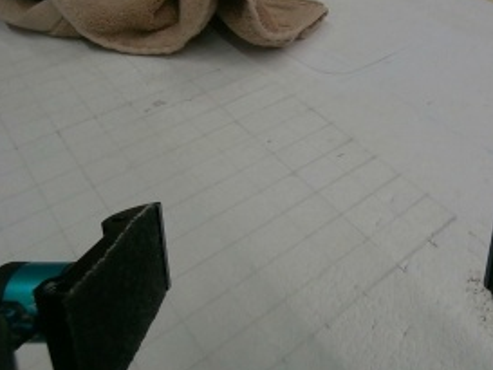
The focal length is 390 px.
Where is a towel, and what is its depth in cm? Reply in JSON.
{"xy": [134, 22], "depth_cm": 29.7}
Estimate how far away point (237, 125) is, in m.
0.25
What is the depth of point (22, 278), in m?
0.07
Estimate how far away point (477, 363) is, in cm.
15.8
